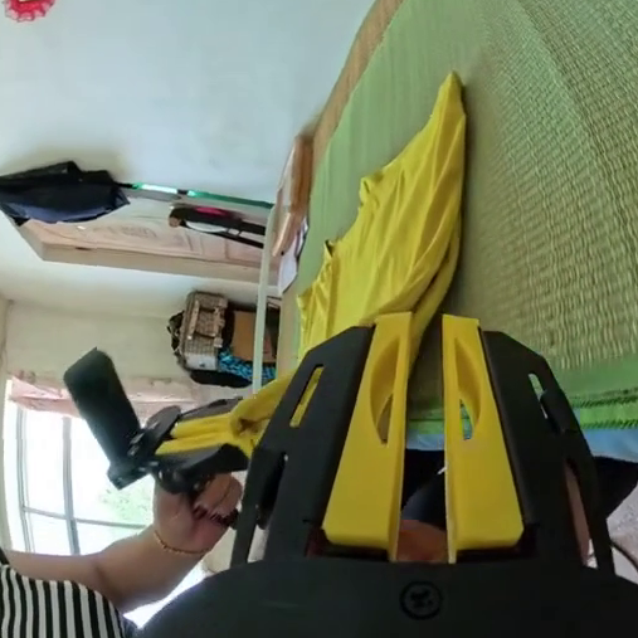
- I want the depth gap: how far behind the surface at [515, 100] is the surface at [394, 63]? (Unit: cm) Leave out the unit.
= 34.4
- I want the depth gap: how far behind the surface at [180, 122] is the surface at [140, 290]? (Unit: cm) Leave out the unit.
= 172.9
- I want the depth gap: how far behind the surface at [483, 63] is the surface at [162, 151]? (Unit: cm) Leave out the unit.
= 121.2
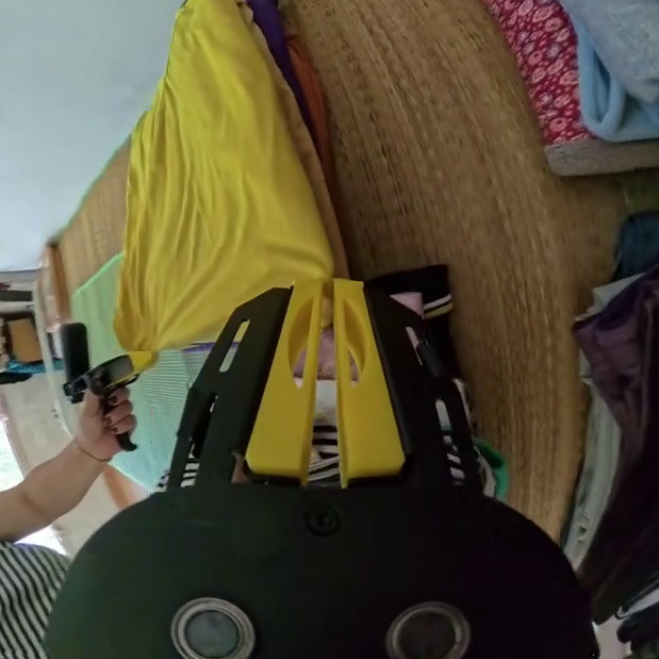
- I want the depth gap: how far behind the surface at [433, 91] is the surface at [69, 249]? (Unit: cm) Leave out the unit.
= 86.6
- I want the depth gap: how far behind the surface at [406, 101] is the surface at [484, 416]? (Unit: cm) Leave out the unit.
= 6.4
